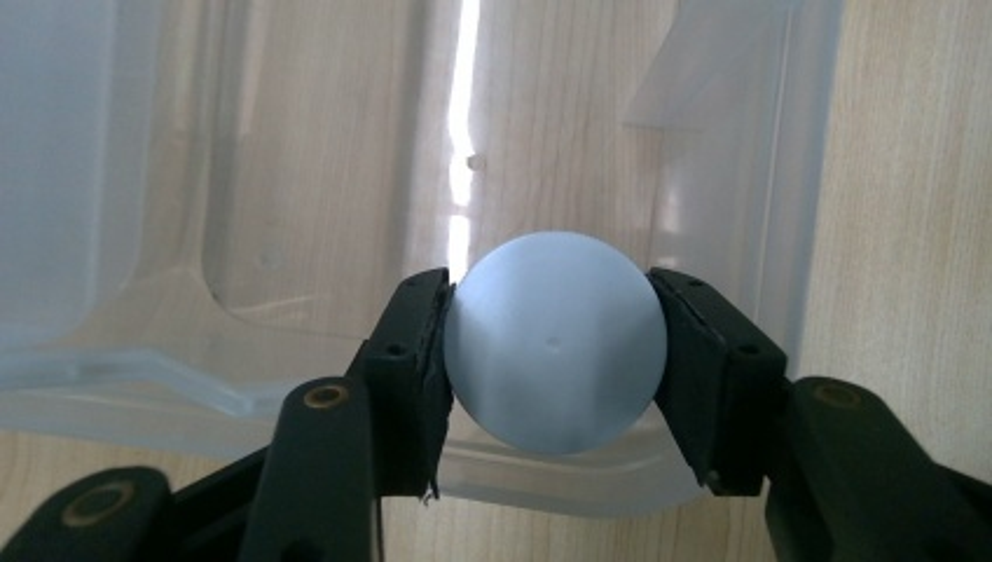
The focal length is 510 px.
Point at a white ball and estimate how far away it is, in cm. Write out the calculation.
Pixel: (555, 336)
Opposite edges: (555, 232), (555, 453)
Apparent size = 453 − 232 = 221 px
Real size ≈ 3.9 cm
Distance from the camera = focal length × real size / apparent size = 510 × 3.9 / 221 = 9.0 cm
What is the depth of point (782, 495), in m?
0.069
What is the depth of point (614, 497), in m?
0.192
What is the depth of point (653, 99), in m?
0.186
